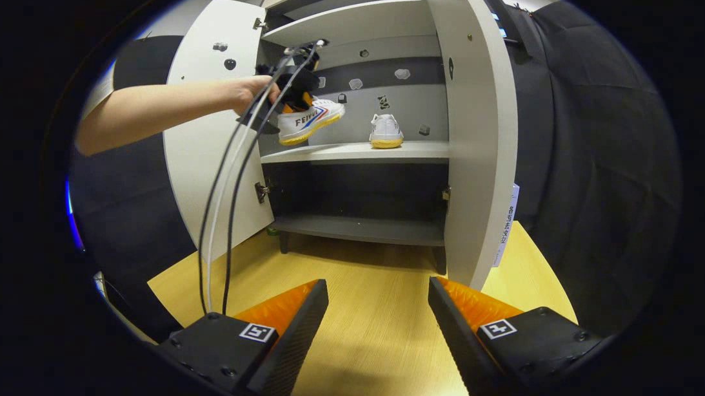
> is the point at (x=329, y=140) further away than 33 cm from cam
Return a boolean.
true
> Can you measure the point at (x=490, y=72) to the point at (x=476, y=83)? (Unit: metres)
roughly 0.04 m
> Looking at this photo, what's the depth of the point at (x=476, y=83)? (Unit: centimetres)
It's roughly 12 cm from the lens.
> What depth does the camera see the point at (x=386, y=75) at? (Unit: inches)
Close to 21 in.
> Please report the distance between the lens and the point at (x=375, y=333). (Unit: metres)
About 0.31 m from the camera.
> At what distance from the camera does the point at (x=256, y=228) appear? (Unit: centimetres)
It's roughly 50 cm from the lens.
